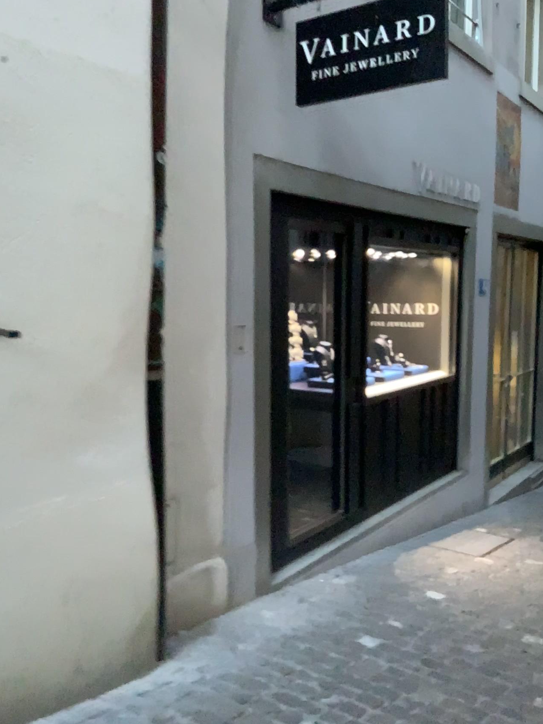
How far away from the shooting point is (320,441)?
4.91 meters

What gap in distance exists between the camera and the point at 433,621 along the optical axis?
3.47 meters

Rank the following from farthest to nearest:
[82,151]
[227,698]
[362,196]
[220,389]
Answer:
[362,196]
[220,389]
[227,698]
[82,151]

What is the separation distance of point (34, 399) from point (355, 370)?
8.82 ft

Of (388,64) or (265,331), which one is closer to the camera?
(388,64)

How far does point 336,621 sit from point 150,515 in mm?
1258

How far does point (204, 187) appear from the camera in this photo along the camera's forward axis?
3.04m

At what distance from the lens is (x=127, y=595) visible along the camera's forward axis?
2519 mm

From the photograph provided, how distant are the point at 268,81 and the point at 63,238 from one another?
179 centimetres

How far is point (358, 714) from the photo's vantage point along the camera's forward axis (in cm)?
249

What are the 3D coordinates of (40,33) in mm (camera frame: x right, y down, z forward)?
(-678, -967, 1999)

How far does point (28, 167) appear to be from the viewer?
2.00 m

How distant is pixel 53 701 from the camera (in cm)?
228

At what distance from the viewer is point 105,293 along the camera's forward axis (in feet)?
7.54

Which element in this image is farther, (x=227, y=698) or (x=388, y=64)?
(x=388, y=64)

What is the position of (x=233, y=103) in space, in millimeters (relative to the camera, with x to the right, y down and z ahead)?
(-177, -1211, 3210)

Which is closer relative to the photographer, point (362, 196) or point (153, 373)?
point (153, 373)

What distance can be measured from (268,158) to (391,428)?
7.50ft

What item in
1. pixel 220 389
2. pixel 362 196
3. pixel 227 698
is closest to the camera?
pixel 227 698

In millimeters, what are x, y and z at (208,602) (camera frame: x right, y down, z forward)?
(-300, 1136, 3260)

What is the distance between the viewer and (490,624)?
138 inches

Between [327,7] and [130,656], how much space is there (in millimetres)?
2978

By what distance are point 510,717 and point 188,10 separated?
10.0 feet
